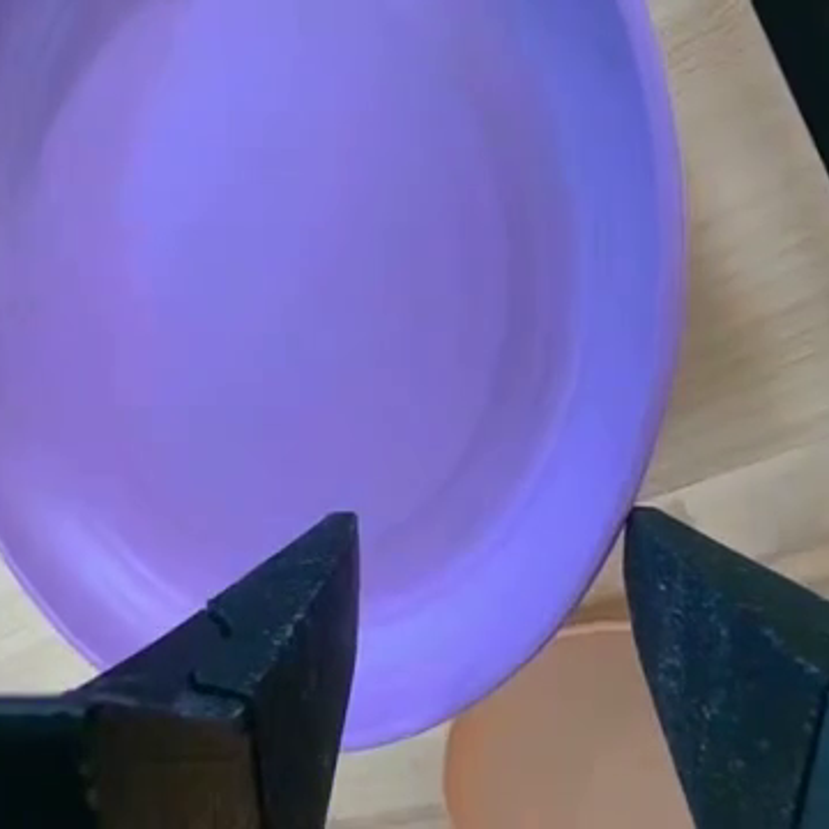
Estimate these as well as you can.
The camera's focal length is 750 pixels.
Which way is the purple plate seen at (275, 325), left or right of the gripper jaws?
Left.
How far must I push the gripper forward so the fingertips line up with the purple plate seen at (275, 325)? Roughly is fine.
Around 7 cm.
